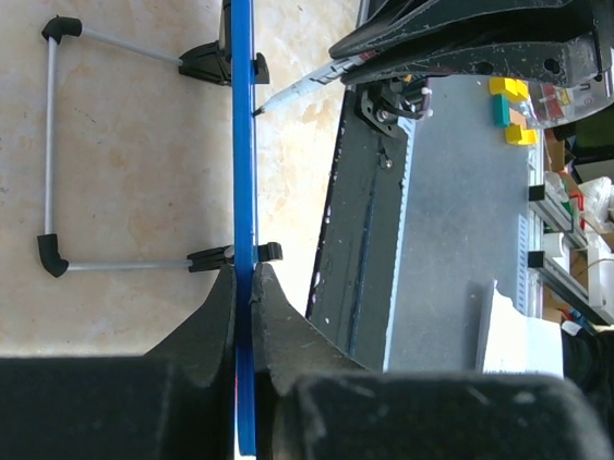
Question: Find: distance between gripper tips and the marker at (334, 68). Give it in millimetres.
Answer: 164

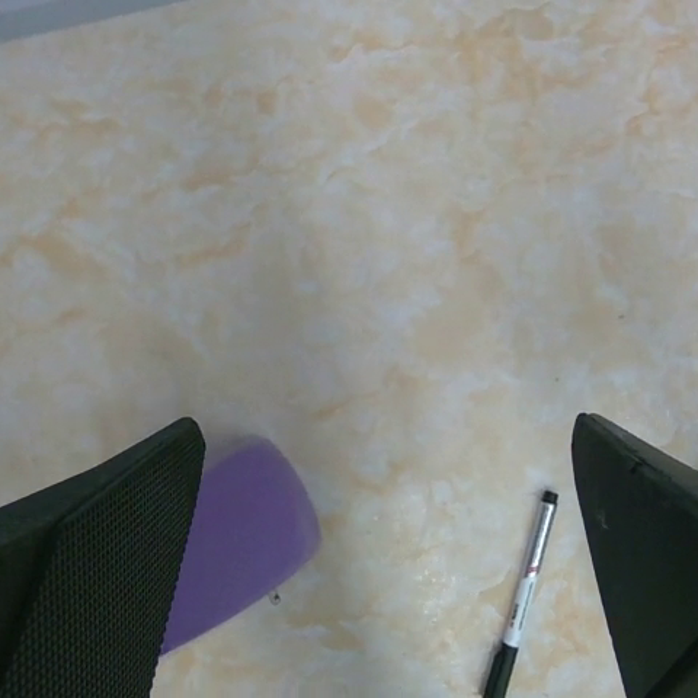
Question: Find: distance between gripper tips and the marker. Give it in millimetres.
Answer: 314

